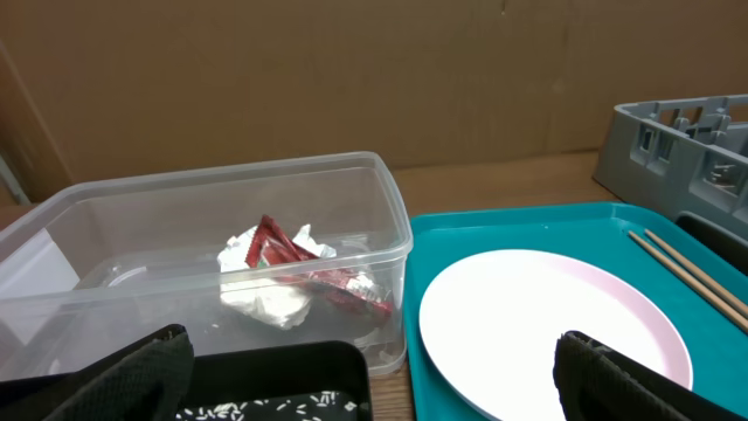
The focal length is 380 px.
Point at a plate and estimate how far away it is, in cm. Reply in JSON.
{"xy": [510, 297], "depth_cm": 33.5}
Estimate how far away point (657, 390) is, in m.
0.064
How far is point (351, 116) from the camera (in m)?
0.580
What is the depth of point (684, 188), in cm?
39.6
